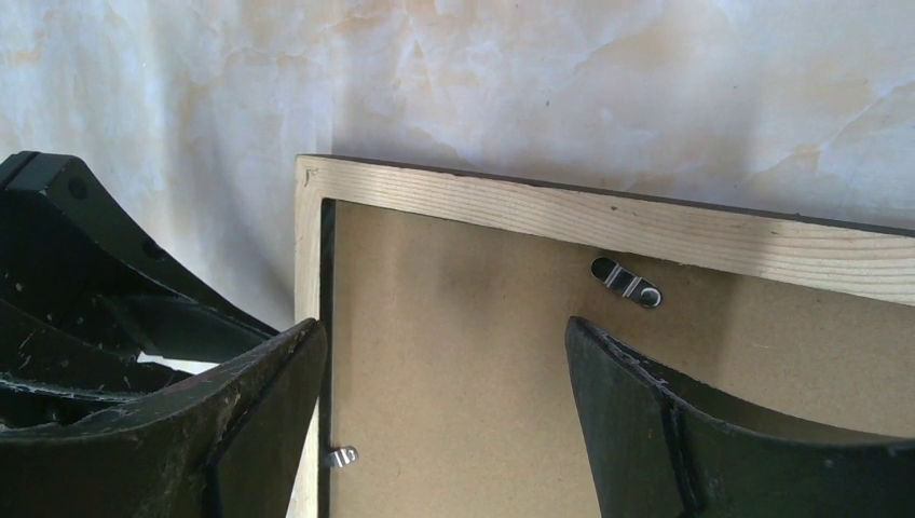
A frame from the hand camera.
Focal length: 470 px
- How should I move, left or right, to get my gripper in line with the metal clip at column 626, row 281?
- Right.
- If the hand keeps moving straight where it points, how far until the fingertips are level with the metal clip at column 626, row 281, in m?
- Approximately 0.006m.
